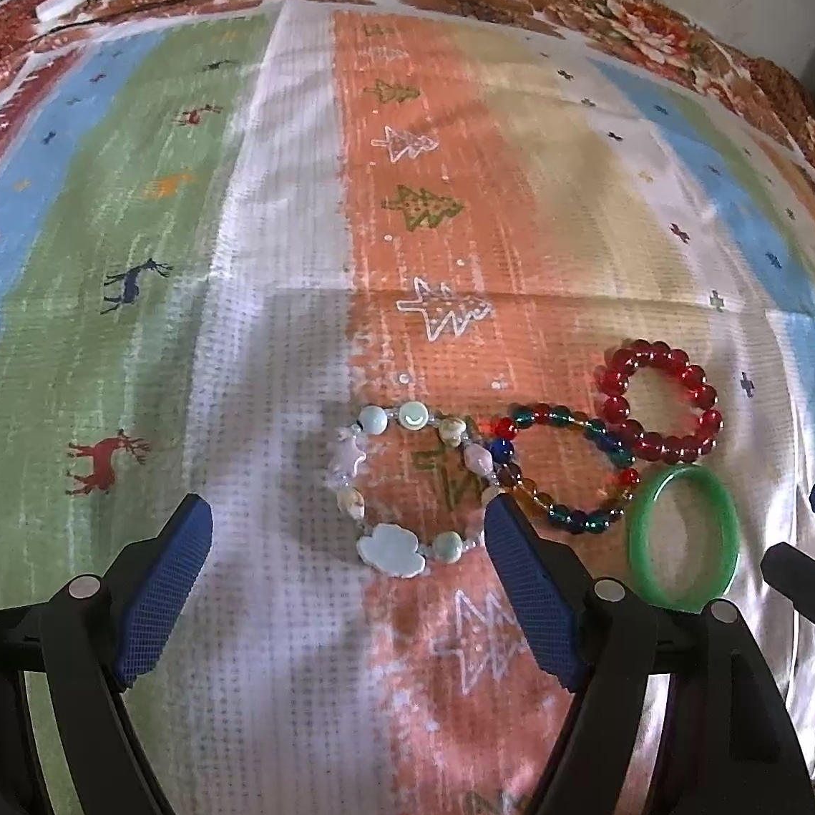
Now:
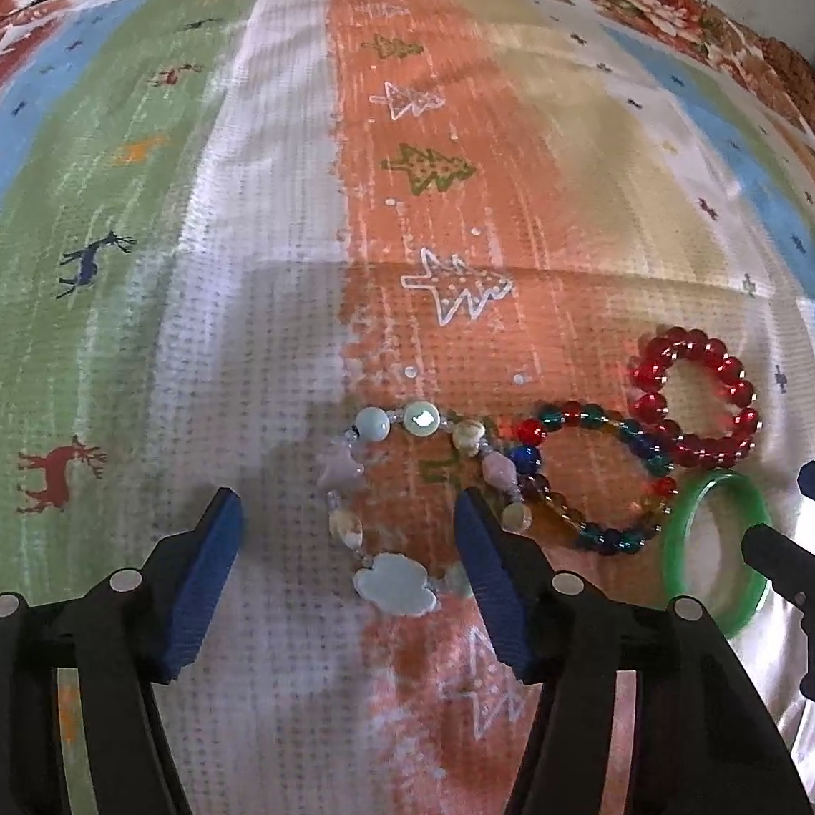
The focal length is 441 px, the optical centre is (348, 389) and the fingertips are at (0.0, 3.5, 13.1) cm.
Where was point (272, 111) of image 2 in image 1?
[286, 154]
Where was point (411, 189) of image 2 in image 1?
[406, 226]
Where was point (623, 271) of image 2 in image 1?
[592, 293]
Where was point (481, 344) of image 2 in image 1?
[463, 356]
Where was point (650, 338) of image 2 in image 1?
[615, 350]
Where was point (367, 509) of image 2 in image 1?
[368, 489]
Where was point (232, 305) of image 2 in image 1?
[256, 324]
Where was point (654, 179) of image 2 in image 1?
[626, 208]
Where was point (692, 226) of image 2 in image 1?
[661, 250]
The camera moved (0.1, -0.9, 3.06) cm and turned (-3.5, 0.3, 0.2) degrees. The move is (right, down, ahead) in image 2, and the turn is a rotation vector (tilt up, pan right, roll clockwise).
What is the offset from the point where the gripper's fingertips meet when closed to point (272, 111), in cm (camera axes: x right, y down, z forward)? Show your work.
Same point in image 1: (286, 154)
Lens distortion: too large to triangulate
Depth by eye ≈ 19.3 cm
Right of the camera ≈ -3.9 cm
Down from the camera ≈ -14.4 cm
Offset = (right, down, depth) - fingertips = (-3.9, -14.4, 19.3) - (0.0, 3.5, 13.1) = (-3.9, -17.9, 6.2) cm
Between the fingers? no
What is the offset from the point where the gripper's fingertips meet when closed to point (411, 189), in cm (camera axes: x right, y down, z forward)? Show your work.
Same point in image 1: (406, 226)
Lens distortion: too large to triangulate
Depth by eye ≈ 17.5 cm
Right of the camera ≈ 2.7 cm
Down from the camera ≈ -8.6 cm
Offset = (right, down, depth) - fingertips = (2.7, -8.6, 17.5) - (0.0, 3.5, 13.1) = (2.7, -12.1, 4.4) cm
Between the fingers? no
